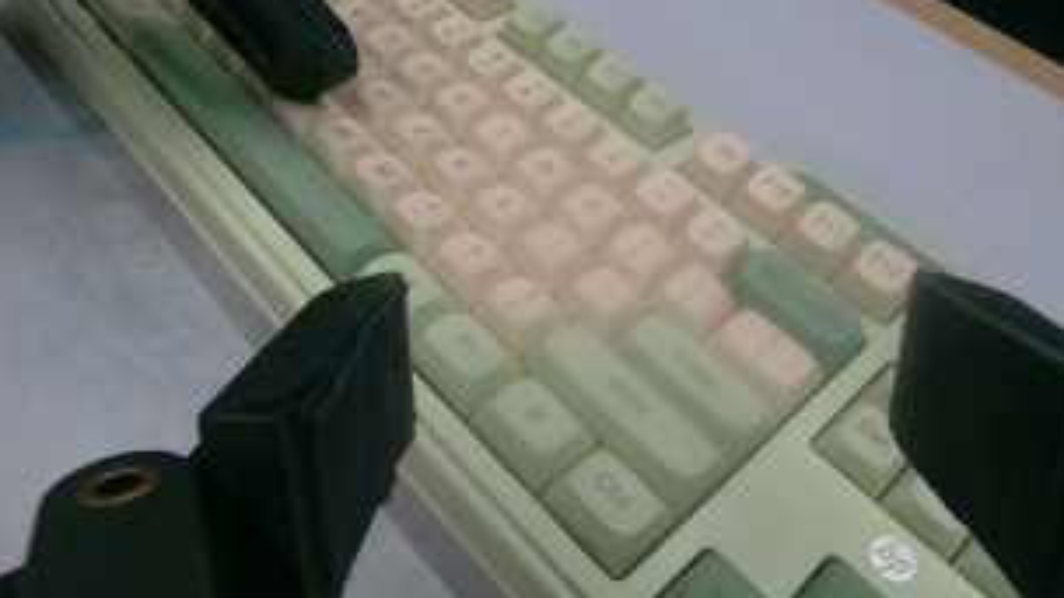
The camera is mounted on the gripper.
Q1. To make the green space bar bump the Ctrl key at pixel (607, 508) by a sideways shove, should the shove go rightward or leftward, as the camera sees it?
a) leftward
b) rightward
A1. b)

Q2. Which word wrongly describes where the green space bar is relative to the Ctrl key at pixel (607, 508), left or right?
a) left
b) right
A2. b)

Q3. Compared with the Ctrl key at pixel (607, 508), does the green space bar have more room between it and the photo's bottom edge?
a) yes
b) no
A3. a)

Q4. In a NumPy image array indexed as img[row, col] with row 0 at the top, is the row index of the green space bar smaller than that of the Ctrl key at pixel (607, 508)?
a) yes
b) no
A4. a)

